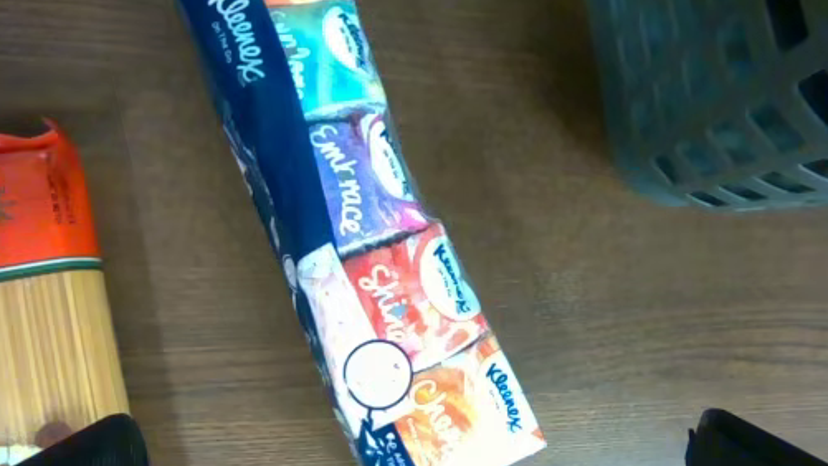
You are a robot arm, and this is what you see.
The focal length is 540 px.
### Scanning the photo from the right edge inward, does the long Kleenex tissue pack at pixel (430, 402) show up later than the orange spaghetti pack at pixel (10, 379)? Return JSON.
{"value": "no"}

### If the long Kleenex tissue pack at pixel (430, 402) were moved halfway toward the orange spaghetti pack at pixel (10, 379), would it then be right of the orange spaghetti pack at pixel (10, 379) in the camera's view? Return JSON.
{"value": "yes"}

